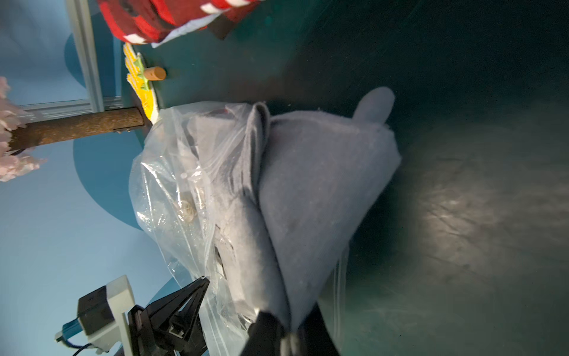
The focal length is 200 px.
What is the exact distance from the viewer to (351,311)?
0.725 feet

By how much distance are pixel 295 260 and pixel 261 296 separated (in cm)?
1.7

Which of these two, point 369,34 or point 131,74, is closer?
point 369,34

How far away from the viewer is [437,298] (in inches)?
5.98

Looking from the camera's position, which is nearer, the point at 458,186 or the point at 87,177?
the point at 458,186

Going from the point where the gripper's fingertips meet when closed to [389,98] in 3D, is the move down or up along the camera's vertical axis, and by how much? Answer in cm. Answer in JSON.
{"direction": "up", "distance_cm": 9.6}

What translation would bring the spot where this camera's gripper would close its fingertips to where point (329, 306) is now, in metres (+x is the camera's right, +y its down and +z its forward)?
(0.055, 0.100, 0.144)

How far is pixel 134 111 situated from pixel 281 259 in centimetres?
72.7

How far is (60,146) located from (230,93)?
2.837 feet

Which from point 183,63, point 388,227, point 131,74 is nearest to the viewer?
point 388,227

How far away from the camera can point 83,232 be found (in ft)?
2.324

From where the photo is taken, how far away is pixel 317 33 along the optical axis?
15.4 cm

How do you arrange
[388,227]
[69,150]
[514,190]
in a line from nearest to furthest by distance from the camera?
[514,190]
[388,227]
[69,150]

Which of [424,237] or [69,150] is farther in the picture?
[69,150]

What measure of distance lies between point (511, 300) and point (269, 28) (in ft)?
0.837

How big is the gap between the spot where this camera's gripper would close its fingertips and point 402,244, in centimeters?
11.3

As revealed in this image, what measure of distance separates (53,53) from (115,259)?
0.636 metres

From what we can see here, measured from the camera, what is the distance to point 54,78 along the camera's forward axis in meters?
0.598

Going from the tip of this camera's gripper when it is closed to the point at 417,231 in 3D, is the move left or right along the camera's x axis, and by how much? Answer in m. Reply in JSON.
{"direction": "right", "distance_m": 0.099}

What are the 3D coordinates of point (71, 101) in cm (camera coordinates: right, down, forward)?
(-75.9, -23.2, 71.1)

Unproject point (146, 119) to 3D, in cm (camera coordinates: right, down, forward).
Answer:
(-41.4, -14.5, 60.1)

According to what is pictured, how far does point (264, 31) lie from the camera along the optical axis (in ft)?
0.620

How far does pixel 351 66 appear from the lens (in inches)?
5.69

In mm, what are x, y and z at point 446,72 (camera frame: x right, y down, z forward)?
(91, -51, 111)

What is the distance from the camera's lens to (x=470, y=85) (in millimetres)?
106

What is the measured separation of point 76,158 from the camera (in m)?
0.733

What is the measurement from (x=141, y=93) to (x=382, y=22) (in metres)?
0.614
